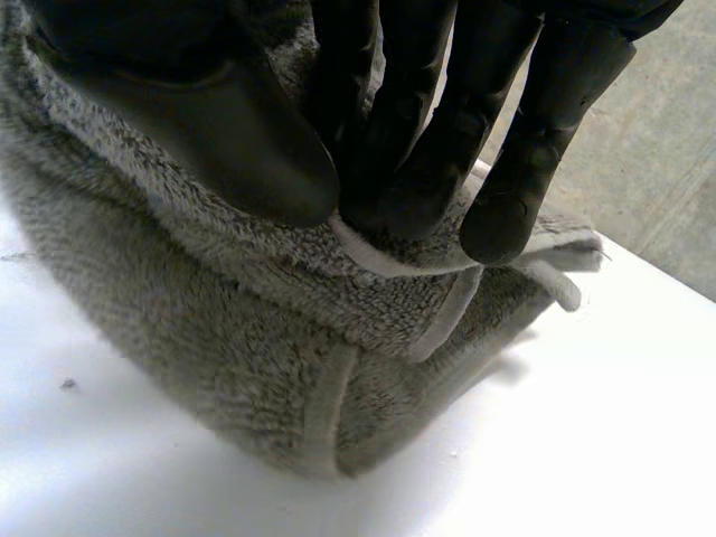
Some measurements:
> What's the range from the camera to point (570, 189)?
around 26.1 inches
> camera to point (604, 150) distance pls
around 24.7 inches
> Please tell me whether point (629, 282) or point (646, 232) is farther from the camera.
point (646, 232)
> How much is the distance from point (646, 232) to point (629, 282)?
around 6.2 inches
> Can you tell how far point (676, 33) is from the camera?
around 22.1 inches
